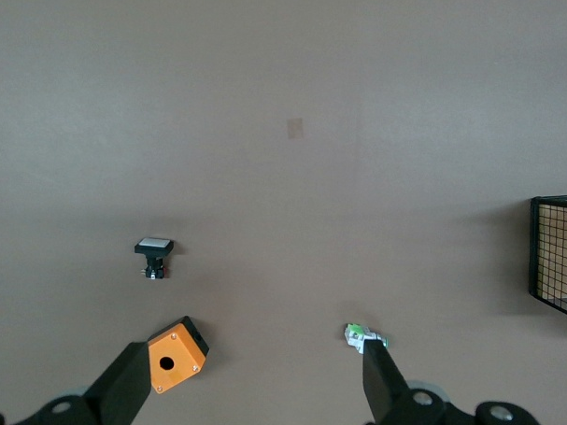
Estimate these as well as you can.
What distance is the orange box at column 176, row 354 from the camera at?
~20.9 in
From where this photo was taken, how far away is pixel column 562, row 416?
~23.5 in
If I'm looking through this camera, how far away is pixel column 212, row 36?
~20.9 in
